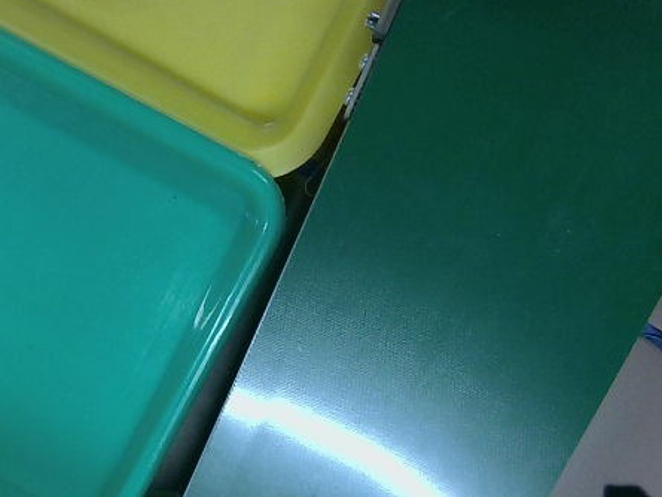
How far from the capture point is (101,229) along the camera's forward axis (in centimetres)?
35.5

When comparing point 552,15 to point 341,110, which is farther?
point 341,110

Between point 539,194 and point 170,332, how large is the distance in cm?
20.1

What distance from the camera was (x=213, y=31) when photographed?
0.338 metres

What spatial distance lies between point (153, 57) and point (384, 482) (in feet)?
0.755

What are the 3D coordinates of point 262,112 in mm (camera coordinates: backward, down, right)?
(-345, -68, -34)

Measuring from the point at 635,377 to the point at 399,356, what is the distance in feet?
0.504

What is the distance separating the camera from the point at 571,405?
30.0cm

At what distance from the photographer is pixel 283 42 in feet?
1.110

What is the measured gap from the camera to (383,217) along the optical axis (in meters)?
0.287

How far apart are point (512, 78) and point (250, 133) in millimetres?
127

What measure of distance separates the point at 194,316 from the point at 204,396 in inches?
1.80

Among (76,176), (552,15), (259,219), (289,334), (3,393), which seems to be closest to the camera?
(552,15)

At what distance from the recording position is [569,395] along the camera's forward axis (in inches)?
11.79

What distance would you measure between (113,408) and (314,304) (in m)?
0.152

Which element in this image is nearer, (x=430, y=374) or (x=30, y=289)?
(x=430, y=374)

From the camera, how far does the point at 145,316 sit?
365mm

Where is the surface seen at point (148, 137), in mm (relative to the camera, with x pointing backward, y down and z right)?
(-324, -52, -85)

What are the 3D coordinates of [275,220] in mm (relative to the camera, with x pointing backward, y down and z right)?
(-324, -13, -26)

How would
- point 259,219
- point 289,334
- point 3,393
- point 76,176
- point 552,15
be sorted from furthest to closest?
1. point 3,393
2. point 76,176
3. point 259,219
4. point 289,334
5. point 552,15

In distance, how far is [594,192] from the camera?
0.282 meters

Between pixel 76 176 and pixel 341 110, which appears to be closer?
pixel 341 110

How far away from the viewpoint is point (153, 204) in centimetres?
35.1
